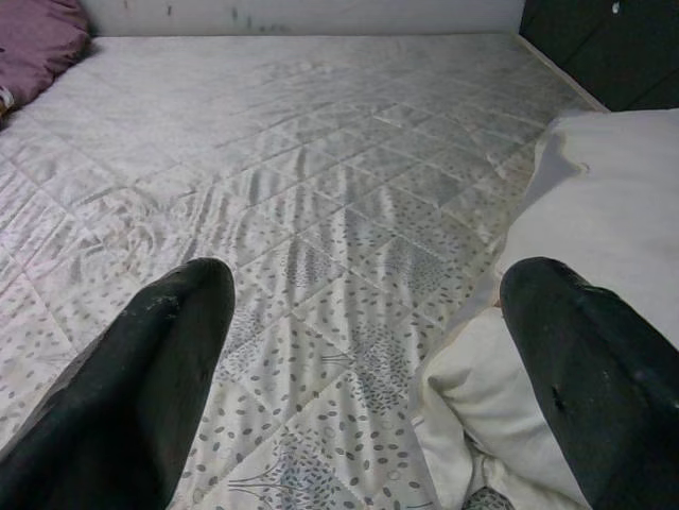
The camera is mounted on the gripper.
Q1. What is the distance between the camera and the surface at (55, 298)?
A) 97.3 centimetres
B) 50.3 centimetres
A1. B) 50.3 centimetres

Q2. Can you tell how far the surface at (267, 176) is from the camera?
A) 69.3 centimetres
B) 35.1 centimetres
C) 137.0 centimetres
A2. A) 69.3 centimetres

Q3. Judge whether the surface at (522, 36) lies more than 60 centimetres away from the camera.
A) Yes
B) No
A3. A) Yes

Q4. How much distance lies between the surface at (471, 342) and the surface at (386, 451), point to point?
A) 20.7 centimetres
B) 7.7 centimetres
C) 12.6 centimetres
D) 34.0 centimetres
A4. C) 12.6 centimetres

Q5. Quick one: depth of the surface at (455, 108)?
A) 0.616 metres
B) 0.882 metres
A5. B) 0.882 metres

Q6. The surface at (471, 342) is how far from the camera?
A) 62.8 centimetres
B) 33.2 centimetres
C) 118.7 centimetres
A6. B) 33.2 centimetres

